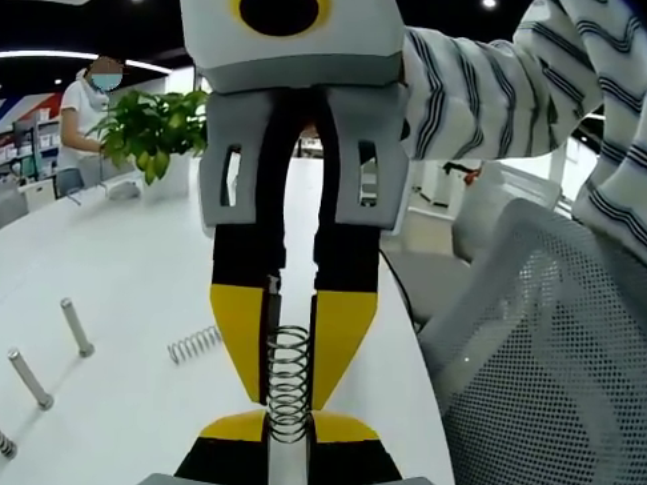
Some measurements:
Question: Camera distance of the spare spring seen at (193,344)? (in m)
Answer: roughly 0.21 m

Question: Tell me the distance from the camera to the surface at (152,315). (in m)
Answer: roughly 0.25 m

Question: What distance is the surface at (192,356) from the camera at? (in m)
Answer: roughly 0.20 m

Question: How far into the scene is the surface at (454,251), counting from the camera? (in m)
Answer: roughly 1.26 m

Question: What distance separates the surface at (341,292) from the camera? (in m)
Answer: roughly 0.09 m

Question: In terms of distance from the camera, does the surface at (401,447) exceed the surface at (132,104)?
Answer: no

